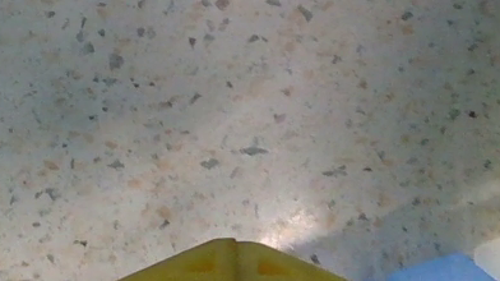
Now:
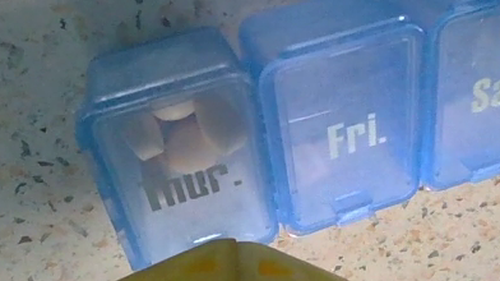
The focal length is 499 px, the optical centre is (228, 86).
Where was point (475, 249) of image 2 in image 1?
out of view
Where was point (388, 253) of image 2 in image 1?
out of view
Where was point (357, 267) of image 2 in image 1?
out of view
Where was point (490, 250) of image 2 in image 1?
out of view
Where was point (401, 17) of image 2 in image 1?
out of view
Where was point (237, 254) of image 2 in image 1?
on the gripper
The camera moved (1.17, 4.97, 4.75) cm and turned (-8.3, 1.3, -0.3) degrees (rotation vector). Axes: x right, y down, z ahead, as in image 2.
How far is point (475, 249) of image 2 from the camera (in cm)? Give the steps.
In image 1: out of view, so can't triangulate
Depth: about 13.3 cm
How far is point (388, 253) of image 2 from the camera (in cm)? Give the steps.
In image 1: out of view, so can't triangulate
Depth: about 12.7 cm
